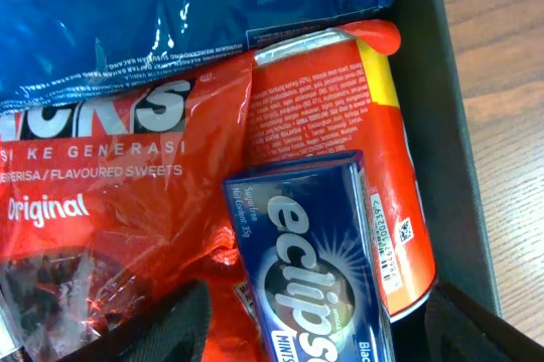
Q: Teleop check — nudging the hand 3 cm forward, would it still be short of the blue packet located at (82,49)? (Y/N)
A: N.
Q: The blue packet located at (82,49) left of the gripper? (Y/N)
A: Y.
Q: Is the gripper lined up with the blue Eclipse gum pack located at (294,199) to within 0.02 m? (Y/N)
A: N.
